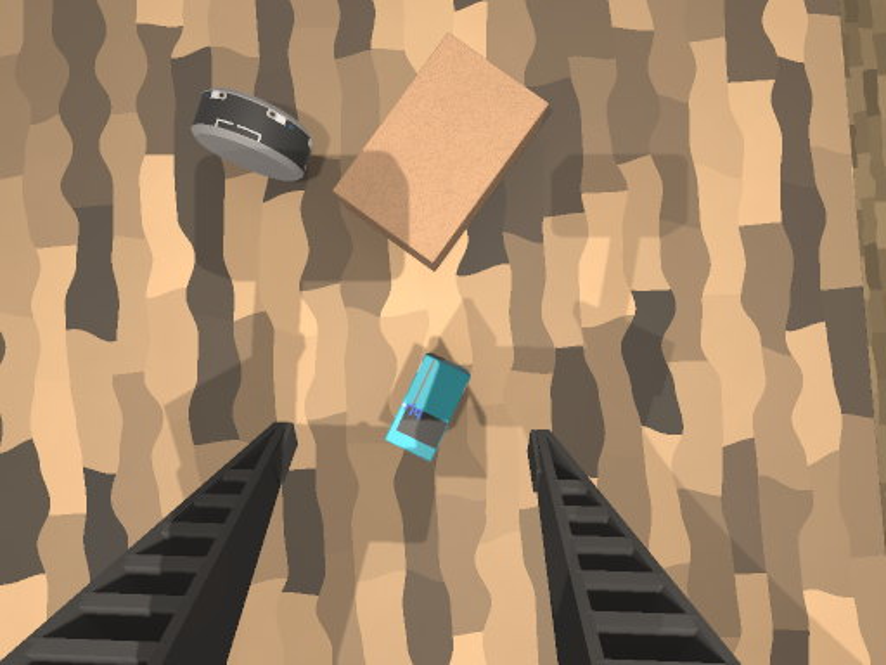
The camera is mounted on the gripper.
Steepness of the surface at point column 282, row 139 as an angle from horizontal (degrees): 53°
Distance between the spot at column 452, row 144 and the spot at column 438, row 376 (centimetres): 18.0 cm
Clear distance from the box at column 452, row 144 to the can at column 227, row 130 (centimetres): 3.2 cm
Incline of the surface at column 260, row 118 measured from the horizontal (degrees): 27°
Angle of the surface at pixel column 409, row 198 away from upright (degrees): 90°
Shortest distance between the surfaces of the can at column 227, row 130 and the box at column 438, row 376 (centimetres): 17.5 cm
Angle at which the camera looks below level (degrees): 88°
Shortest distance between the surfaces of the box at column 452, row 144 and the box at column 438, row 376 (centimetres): 6.9 cm
